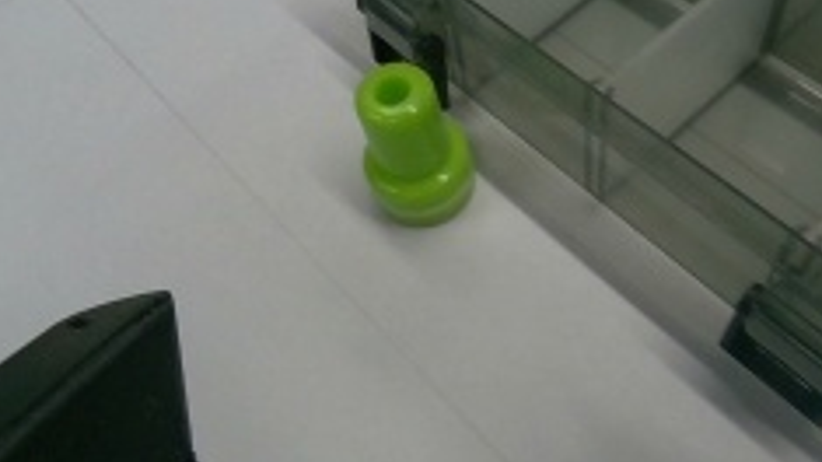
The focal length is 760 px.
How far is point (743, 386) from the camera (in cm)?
16.4
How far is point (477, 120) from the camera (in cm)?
20.2
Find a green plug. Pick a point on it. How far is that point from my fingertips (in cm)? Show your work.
Where the fingertips would meet: at (548, 323), depth ≈ 11.2 cm
Green plug: at (421, 162), depth ≈ 17.4 cm
Forward = object depth - fingertip depth = 17.4 - 11.2 = 6.2 cm
Right of the fingertips ≈ -2.4 cm
Down from the fingertips ≈ -3.3 cm
Distance = √(forward² + right² + down²) = √(6.2² + (-2.4)² + (-3.3)²) = 7.4 cm
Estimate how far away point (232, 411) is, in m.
0.176
